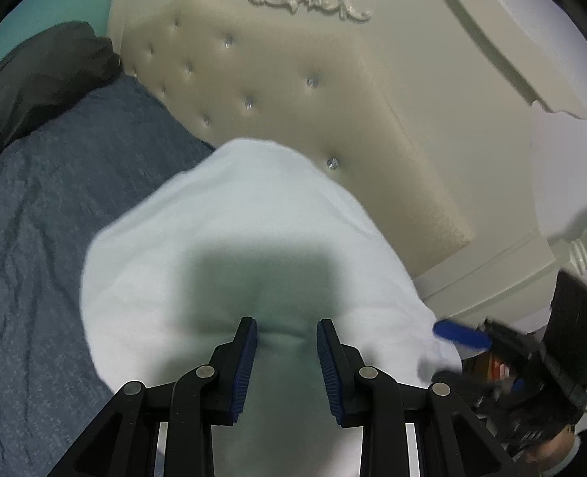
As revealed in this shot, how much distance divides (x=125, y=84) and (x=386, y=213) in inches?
31.26

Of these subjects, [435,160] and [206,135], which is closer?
[435,160]

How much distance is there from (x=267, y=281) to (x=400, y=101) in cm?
31.2

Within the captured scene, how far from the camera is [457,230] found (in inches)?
13.10

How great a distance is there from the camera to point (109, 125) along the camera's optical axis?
0.447 meters

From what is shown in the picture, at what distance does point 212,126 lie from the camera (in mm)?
498

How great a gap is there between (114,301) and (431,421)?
18.2 cm

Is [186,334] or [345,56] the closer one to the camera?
[186,334]

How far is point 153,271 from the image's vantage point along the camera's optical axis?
0.140 m

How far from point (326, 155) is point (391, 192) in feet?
0.399

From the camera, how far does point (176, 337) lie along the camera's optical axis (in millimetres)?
126

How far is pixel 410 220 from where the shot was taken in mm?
367

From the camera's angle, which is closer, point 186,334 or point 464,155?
point 186,334

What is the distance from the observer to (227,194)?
0.539ft

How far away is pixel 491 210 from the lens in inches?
11.37

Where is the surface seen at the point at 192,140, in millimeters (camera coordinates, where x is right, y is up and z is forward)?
(-234, 236, 521)

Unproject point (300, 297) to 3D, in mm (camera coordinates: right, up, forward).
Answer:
(4, -35, 144)
